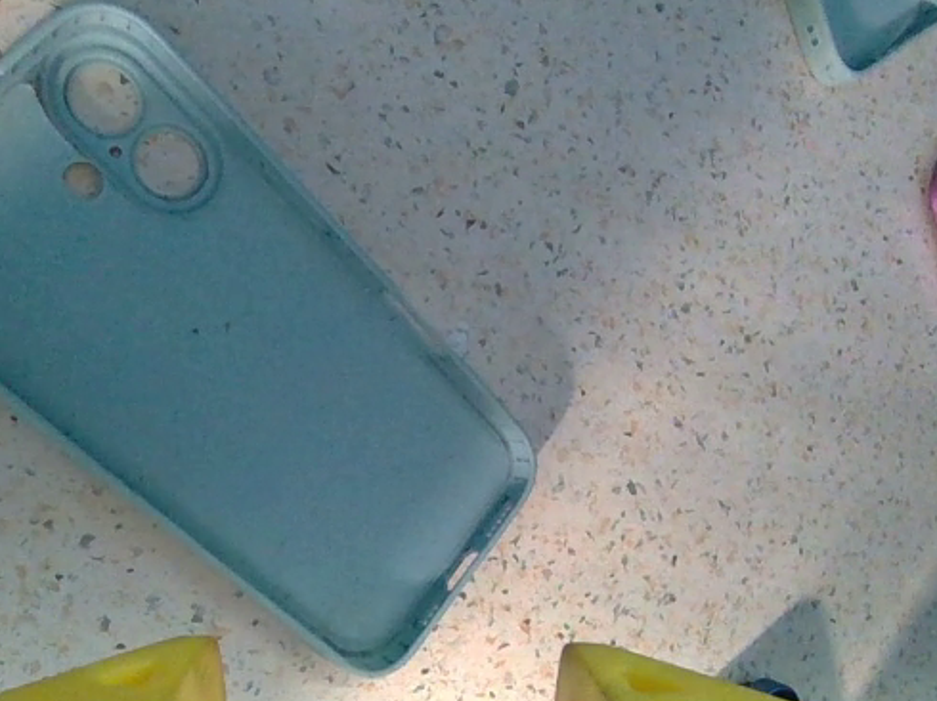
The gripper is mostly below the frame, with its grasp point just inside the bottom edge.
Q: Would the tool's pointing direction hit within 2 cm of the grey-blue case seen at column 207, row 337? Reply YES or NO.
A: NO
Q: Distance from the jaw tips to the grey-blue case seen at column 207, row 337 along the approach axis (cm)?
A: 8.6 cm
